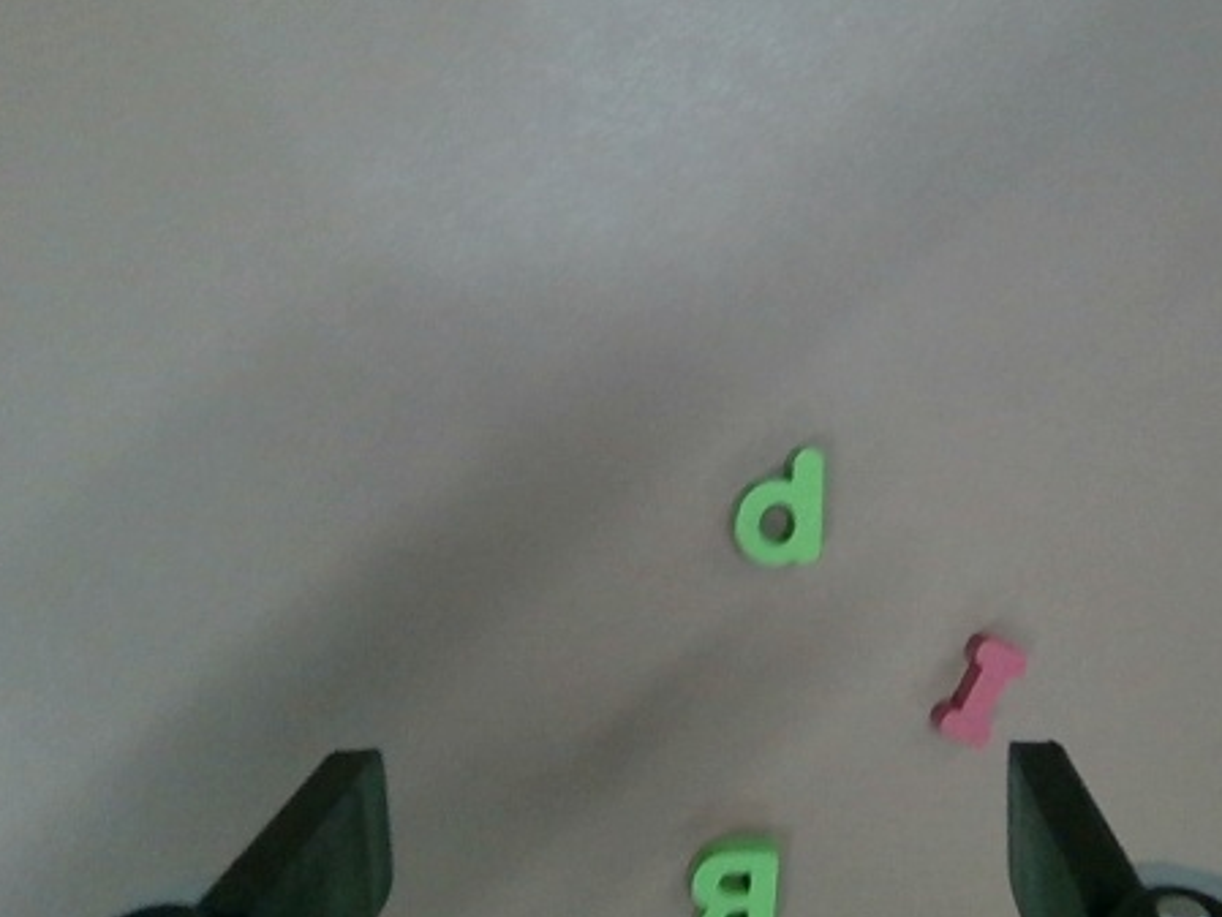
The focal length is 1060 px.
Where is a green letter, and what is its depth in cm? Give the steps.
Pixel: (798, 496)
Endpoints: (738, 506), (823, 506)
Apparent size = 823 − 738 = 85 px
Real size ≈ 2.4 cm
Depth = focal length × real size / apparent size = 1060 × 2.4 / 85 = 29.9 cm
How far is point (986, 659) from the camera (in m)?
0.308
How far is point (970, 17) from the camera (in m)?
0.294
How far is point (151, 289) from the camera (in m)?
0.263
